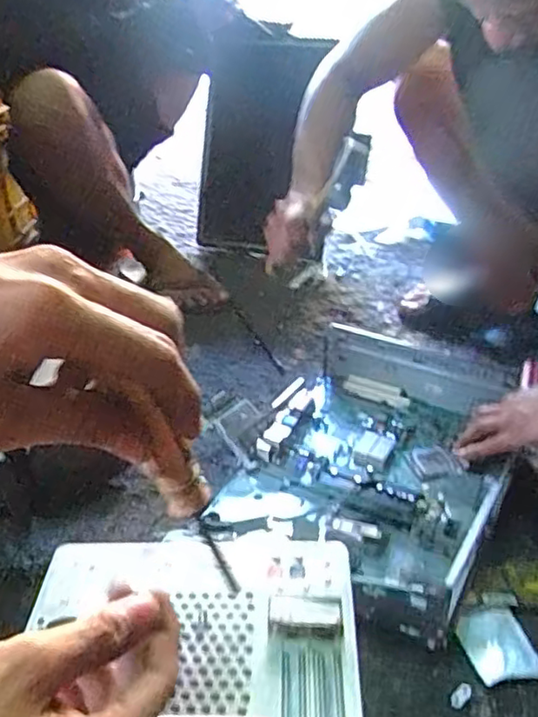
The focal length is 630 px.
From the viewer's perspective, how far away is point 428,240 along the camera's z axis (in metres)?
1.437

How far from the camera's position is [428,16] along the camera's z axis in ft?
2.755

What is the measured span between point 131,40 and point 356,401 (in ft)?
3.024

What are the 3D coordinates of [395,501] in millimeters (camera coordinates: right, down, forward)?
(157, 178, 778)

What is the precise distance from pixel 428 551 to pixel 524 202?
62.5cm

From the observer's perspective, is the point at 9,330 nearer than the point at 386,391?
Yes

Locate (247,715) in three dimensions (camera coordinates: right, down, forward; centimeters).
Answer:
(-1.1, 18.5, 31.5)

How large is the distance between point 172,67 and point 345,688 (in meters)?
1.279

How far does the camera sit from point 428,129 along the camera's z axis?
3.346 feet

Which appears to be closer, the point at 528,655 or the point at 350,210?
the point at 528,655

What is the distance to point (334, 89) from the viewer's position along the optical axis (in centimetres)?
108.5

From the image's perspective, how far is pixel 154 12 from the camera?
1.223 meters

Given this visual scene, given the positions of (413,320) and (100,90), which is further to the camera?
(100,90)

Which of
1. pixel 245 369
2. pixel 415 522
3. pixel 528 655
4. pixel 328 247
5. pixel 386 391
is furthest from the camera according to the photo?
pixel 328 247

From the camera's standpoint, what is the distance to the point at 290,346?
1125 millimetres

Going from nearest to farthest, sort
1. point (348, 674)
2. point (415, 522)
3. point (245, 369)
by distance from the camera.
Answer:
1. point (348, 674)
2. point (415, 522)
3. point (245, 369)

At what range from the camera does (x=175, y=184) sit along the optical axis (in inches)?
74.30

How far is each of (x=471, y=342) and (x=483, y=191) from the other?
0.839 feet

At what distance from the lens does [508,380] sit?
0.878 m

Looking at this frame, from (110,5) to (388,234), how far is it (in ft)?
2.570

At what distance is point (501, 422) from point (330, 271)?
0.731 m

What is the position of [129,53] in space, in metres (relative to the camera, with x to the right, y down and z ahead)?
(-0.300, -0.651, 1.370)

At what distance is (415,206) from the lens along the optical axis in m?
1.495
